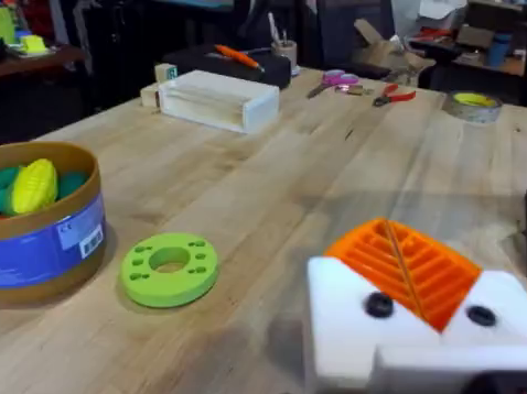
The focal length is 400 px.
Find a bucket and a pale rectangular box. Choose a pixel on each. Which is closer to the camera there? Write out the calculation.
Bucket: pixel (22, 220), depth ≈ 30.1 cm
Pale rectangular box: pixel (215, 101), depth ≈ 68.1 cm
Comparison: 30.1 < 68.1
Answer: bucket
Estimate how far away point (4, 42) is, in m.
1.395
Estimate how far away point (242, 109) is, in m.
0.662
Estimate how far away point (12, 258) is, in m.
0.313
